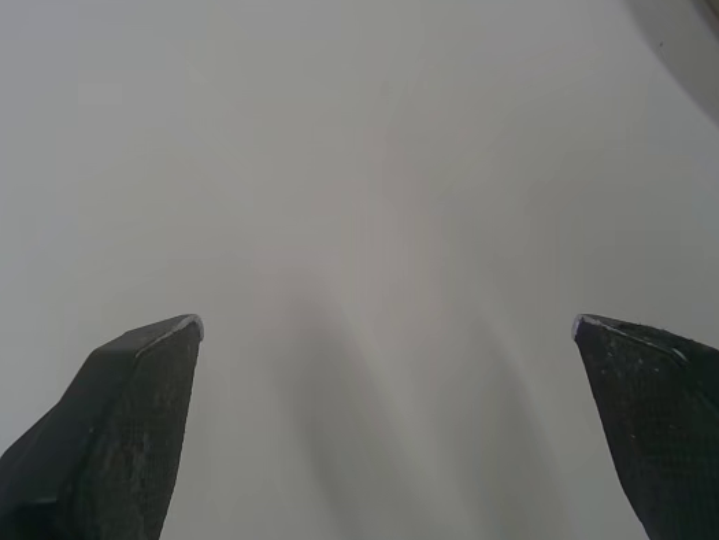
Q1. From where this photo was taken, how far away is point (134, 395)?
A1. 69 millimetres

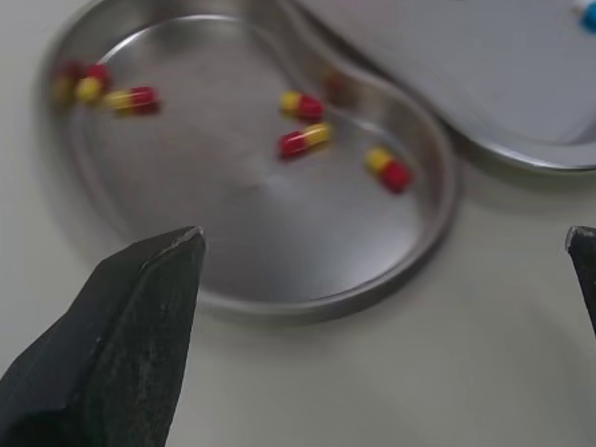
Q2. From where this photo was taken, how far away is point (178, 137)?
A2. 219 millimetres

